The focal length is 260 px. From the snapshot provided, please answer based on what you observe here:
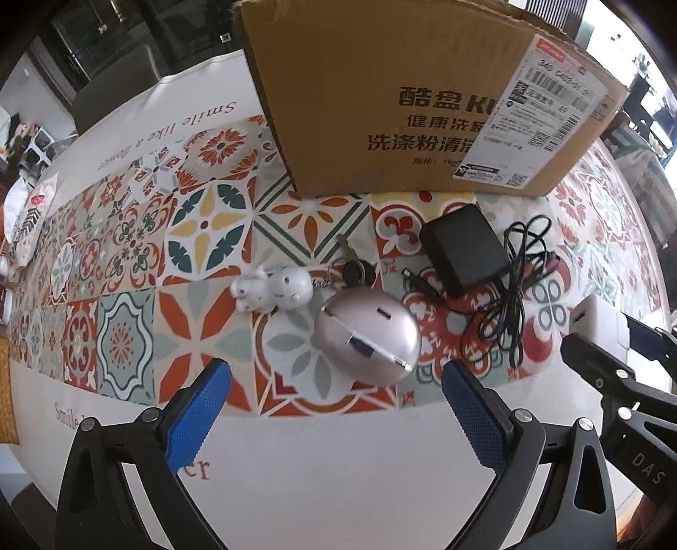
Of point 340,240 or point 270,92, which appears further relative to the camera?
point 340,240

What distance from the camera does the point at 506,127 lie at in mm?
108

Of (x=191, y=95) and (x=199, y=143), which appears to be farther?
(x=191, y=95)

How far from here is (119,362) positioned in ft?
0.54

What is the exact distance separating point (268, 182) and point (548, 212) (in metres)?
0.26

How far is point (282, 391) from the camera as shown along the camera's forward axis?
0.507 ft

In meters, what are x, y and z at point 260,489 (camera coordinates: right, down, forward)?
(-0.052, 0.139, 0.134)

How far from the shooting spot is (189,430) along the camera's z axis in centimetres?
6.9

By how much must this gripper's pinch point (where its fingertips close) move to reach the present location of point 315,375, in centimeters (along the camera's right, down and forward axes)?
(-1.3, 2.0, 2.6)

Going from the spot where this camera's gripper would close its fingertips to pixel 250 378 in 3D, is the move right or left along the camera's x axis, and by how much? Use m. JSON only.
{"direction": "left", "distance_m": 0.056}

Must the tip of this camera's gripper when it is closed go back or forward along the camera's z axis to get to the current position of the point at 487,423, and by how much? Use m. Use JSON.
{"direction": "back", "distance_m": 0.064}

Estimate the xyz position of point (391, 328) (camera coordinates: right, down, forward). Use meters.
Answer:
(0.029, 0.022, 0.133)

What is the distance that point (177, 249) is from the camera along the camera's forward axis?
0.19m

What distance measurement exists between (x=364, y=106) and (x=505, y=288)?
144 millimetres

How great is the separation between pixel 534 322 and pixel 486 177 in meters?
0.12

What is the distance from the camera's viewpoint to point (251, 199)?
198 millimetres

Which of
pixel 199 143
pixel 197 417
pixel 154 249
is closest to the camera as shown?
pixel 197 417

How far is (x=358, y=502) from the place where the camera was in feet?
0.42

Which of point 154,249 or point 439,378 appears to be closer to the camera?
point 439,378

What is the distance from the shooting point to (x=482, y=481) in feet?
0.41

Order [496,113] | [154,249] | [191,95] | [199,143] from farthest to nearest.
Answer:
[191,95], [199,143], [154,249], [496,113]

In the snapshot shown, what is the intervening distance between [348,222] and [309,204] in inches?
1.33

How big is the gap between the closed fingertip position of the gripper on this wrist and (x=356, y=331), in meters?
0.02

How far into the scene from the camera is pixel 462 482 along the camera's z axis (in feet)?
0.41

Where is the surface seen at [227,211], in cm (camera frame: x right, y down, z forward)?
(-9.0, -6.3, 19.6)

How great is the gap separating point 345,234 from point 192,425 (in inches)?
5.94

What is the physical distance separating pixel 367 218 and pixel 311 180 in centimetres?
4.9
